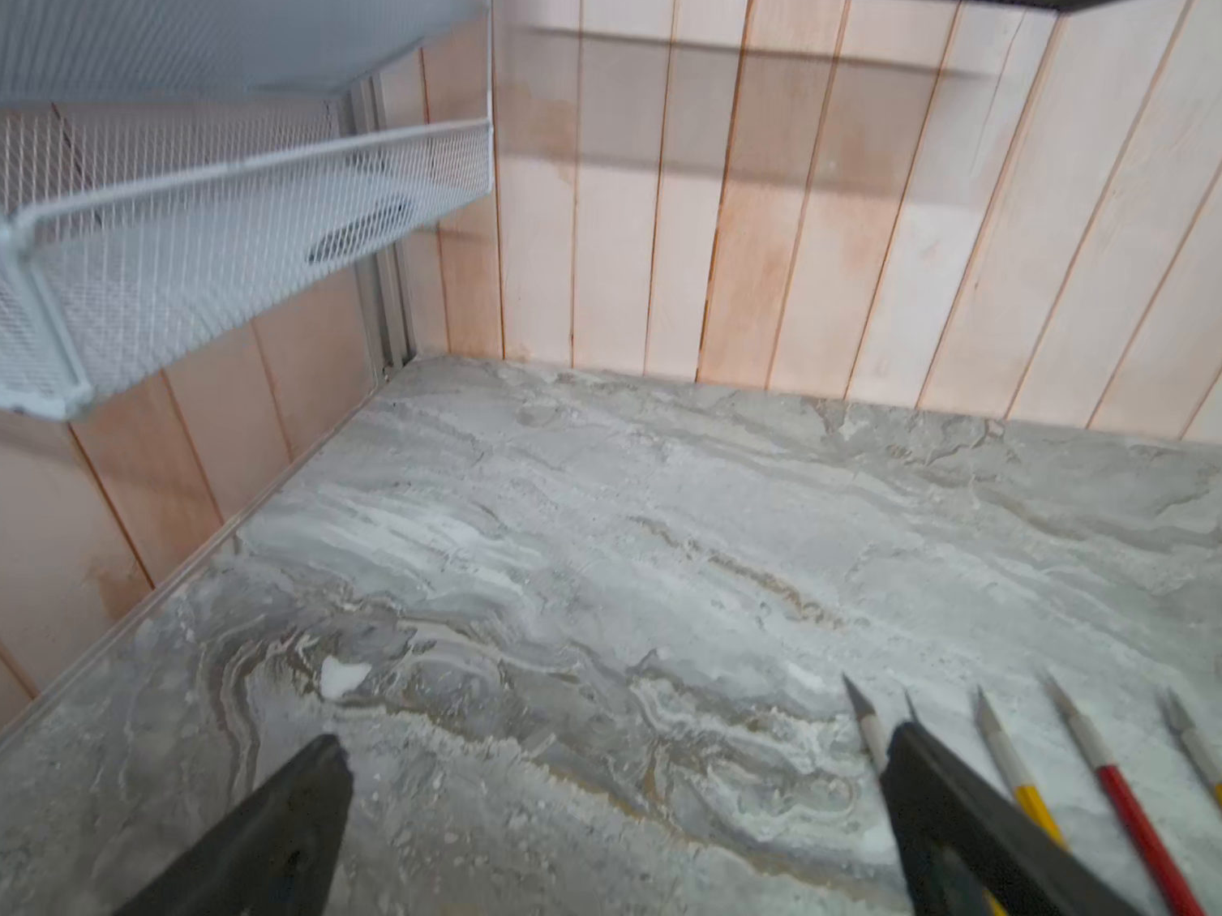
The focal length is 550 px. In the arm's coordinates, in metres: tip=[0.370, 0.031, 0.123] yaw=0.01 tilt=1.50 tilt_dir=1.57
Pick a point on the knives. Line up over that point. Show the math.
Knives: at (1117, 784)
Spot straight below the gripper: below the image
Offset right in the image ≈ 0.201 m
Offset up in the image ≈ 0.059 m
Image right, in the arm's axes = (cos(yaw), sin(yaw)) = (cos(0.01), sin(0.01)) = (1.000, 0.010)
Image up, in the arm's axes = (-sin(yaw), cos(yaw)) = (-0.010, 1.000)
Move = offset right × image right + offset up × image up = 0.201 × (1.000, 0.010) + 0.059 × (-0.010, 1.000) = (0.200, 0.061) m
New position = tip + move = (0.370, 0.031) + (0.200, 0.061) = (0.570, 0.092) m
Length of the move = √(0.200² + 0.061²) = 0.209 m
Already lined up (within 0.02 m)? 0.209 ≥ 0.02, so no
